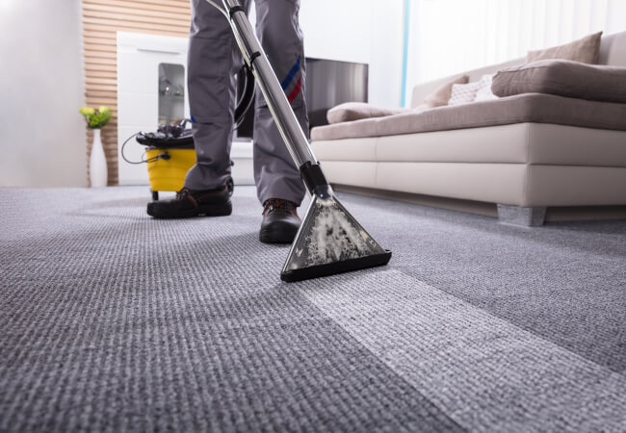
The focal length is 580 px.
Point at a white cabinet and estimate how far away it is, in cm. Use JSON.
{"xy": [146, 101], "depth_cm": 399.8}
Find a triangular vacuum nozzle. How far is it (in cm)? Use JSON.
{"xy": [330, 242], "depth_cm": 133.5}
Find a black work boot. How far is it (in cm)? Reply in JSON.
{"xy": [193, 204], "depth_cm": 202.2}
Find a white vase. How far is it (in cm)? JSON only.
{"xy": [97, 162], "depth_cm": 401.3}
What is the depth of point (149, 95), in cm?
399.3
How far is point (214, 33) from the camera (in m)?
1.932
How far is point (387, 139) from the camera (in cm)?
265.3
